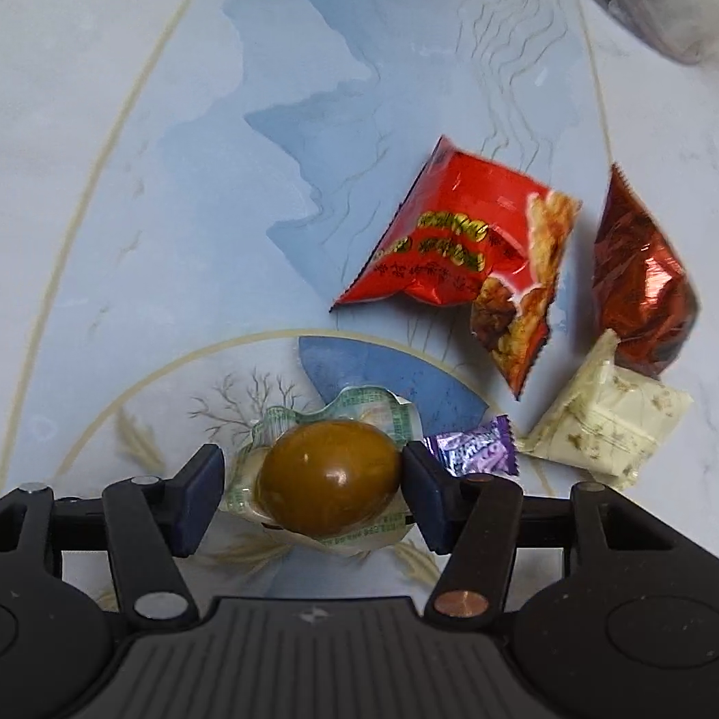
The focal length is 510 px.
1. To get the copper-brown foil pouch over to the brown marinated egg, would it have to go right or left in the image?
left
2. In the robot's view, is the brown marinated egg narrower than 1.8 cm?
no
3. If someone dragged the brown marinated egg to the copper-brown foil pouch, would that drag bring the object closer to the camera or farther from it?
farther
